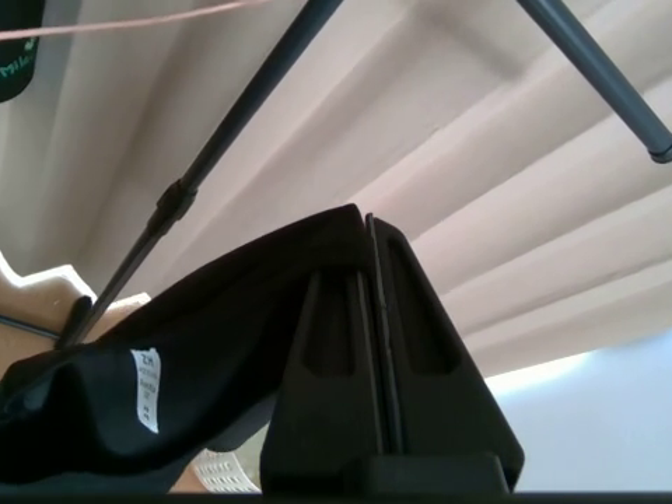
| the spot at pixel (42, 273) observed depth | 1.081 meters |
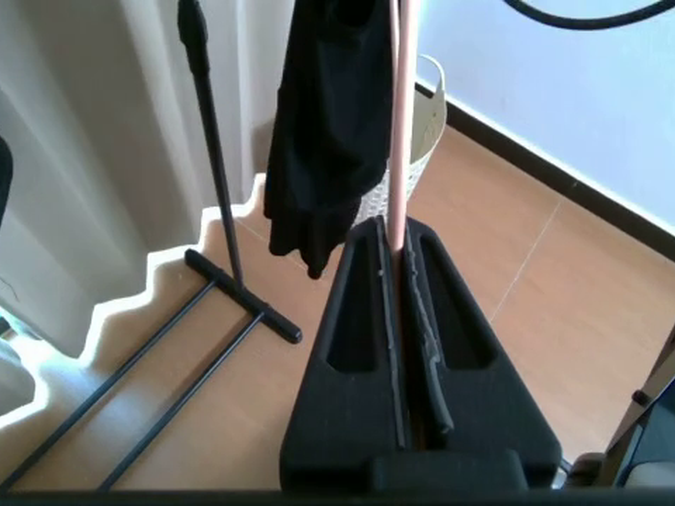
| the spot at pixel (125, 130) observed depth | 0.856 meters |
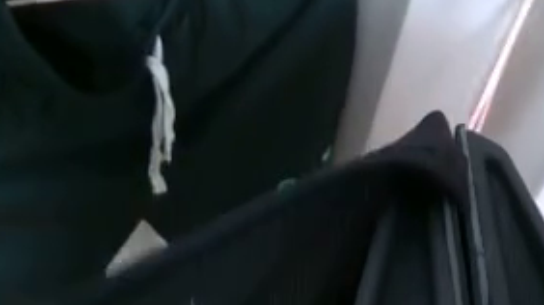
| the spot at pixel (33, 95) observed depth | 0.505 meters |
